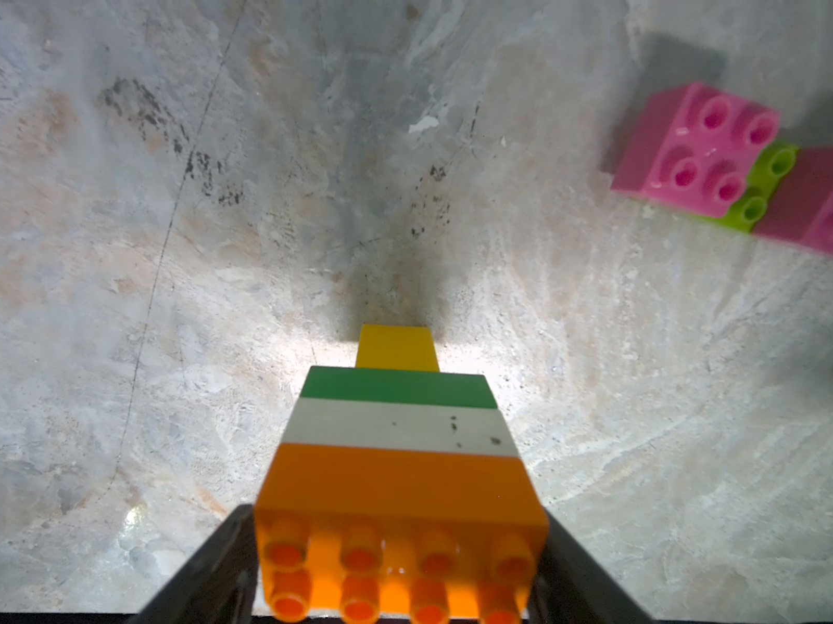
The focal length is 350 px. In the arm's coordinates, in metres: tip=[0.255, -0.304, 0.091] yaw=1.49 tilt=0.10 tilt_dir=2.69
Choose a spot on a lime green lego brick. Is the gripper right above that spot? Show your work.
Lime green lego brick: pixel (347, 384)
Spot straight below the gripper: (388, 518)
Error right in the picture ≈ -0.013 m
Error up in the picture ≈ 0.021 m
Picture right, in the arm's axes = (cos(yaw), sin(yaw)) = (cos(1.49), sin(1.49)) = (0.081, 0.997)
Picture up, in the arm's axes = (-sin(yaw), cos(yaw)) = (-0.997, 0.081)
Move = error right × picture right + error up × picture up = -0.013 × (0.081, 0.997) + 0.021 × (-0.997, 0.081) = (-0.022, -0.011) m
Target = tip + move = (0.255, -0.304) + (-0.022, -0.011) = (0.233, -0.315) m
Distance to move = √((-0.022)² + (-0.011)²) = 0.025 m
Lined up (within 0.02 m)? 0.025 ≥ 0.02, so no
